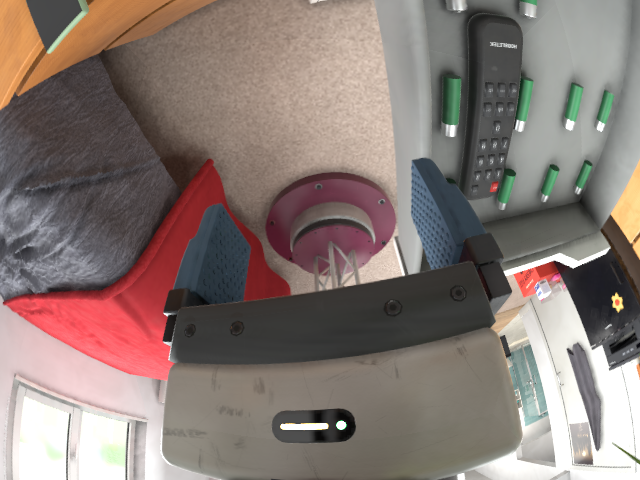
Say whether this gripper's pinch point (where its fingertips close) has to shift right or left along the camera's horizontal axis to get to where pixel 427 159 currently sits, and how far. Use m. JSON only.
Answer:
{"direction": "right", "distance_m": 0.049}

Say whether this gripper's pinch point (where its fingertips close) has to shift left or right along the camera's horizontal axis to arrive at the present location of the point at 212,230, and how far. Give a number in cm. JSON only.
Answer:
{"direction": "left", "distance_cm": 5.0}

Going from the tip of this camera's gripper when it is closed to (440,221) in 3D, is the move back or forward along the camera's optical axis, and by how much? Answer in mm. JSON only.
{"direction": "back", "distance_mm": 43}

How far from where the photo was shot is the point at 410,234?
0.718ft

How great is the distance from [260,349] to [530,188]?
0.325 m

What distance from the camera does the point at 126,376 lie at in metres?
1.455

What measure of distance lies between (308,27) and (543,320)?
3125mm

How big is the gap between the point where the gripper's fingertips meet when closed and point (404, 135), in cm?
8.7

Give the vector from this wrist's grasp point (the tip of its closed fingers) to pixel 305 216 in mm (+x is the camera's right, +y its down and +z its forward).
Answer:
(-55, -71, 824)

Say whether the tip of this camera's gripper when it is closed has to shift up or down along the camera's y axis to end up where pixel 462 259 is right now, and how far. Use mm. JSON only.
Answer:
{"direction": "down", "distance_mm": 23}

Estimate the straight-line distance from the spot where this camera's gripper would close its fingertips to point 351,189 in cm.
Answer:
80.6

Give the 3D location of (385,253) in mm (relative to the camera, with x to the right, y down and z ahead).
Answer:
(340, 70, 1298)

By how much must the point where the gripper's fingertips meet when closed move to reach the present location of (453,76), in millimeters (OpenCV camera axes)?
(95, -100, 9)

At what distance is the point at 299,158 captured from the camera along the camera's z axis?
852 mm

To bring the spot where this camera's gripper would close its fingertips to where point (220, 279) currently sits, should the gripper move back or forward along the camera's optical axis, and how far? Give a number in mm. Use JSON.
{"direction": "back", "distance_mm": 20}

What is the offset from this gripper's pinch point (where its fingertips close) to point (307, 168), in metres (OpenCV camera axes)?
(-0.045, -0.238, 0.756)

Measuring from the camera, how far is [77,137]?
0.309 metres

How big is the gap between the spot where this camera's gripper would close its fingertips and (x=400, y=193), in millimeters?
124

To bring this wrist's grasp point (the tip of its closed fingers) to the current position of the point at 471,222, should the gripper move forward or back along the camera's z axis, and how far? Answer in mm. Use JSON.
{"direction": "back", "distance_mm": 52}

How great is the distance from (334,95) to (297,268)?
908 millimetres
